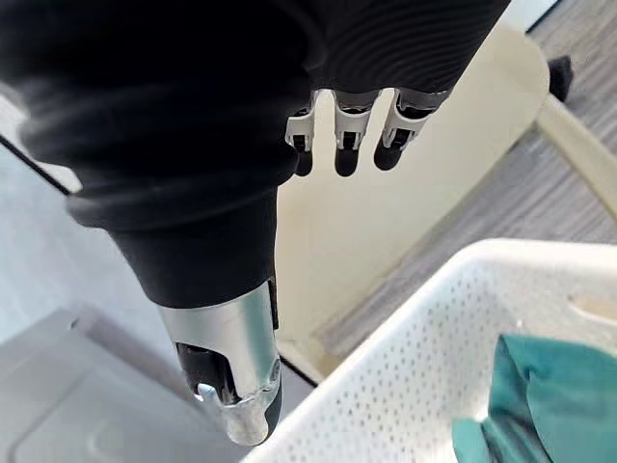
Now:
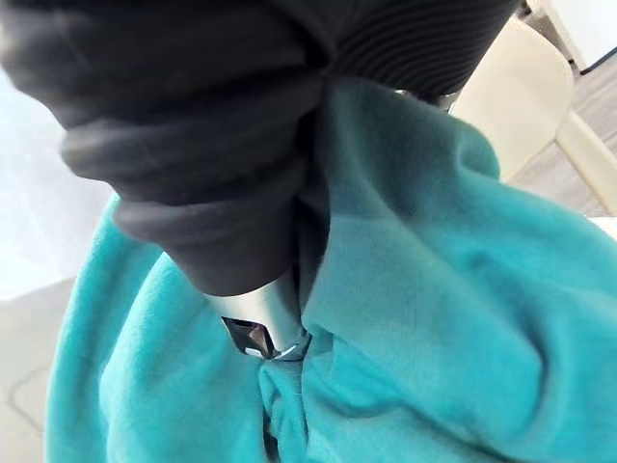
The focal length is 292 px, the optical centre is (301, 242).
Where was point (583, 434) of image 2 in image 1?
out of view
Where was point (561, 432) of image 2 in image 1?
out of view
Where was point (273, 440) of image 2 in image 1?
out of view
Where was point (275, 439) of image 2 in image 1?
out of view
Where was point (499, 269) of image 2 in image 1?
out of view
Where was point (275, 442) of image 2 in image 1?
out of view
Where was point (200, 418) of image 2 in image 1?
out of view
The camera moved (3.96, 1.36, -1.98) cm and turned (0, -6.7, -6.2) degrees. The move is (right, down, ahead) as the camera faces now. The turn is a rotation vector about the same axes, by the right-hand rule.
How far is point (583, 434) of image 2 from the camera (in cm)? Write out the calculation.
Same point in image 1: out of view, so can't triangulate
Estimated depth ≈ 6.4 cm
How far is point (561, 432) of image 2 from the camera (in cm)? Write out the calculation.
Same point in image 1: out of view, so can't triangulate
Estimated depth ≈ 6.5 cm
